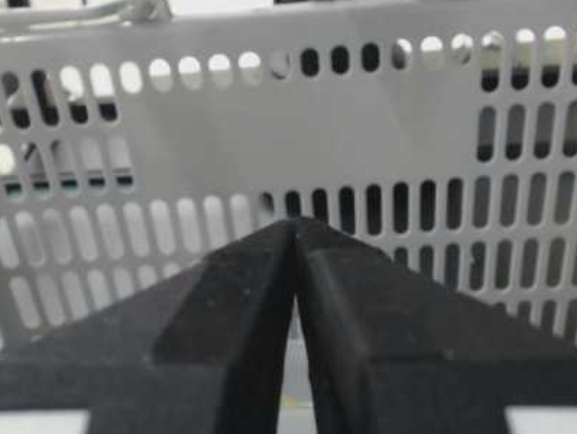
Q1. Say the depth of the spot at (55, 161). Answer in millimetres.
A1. About 428 millimetres

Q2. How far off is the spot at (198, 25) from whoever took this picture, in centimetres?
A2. About 37.4 centimetres

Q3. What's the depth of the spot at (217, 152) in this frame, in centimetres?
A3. About 40.4 centimetres

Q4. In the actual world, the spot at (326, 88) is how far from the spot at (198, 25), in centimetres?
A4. About 5.8 centimetres

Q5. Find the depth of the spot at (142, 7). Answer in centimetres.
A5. About 37.4 centimetres

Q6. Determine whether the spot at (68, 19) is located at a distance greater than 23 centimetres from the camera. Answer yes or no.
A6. Yes

